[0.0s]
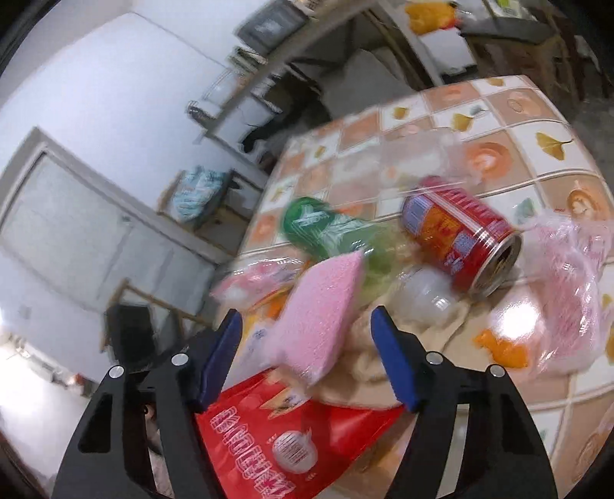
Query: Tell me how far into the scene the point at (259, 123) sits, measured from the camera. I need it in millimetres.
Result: 1538 millimeters
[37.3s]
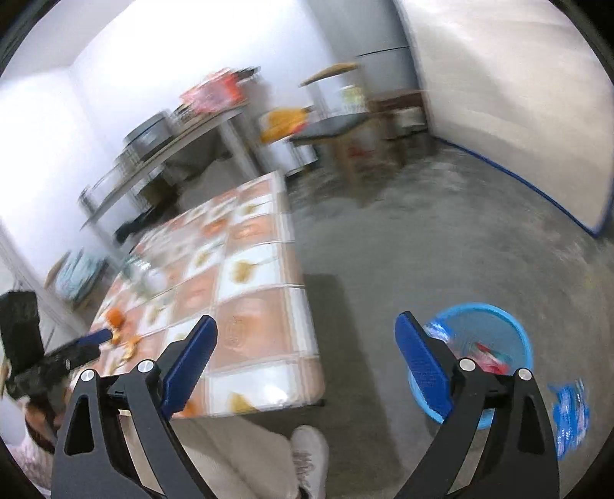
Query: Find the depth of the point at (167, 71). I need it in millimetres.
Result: 1480 millimeters
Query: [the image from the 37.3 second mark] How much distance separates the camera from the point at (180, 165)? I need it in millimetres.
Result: 1848 millimeters
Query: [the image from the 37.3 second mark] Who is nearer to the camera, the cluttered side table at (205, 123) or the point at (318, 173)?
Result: the cluttered side table at (205, 123)
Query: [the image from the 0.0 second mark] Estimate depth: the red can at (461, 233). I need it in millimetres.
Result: 130 millimeters
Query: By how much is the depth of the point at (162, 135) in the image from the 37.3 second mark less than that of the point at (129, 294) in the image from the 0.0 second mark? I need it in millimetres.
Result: 416 millimeters
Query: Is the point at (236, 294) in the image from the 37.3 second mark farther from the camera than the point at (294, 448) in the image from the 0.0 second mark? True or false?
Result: true
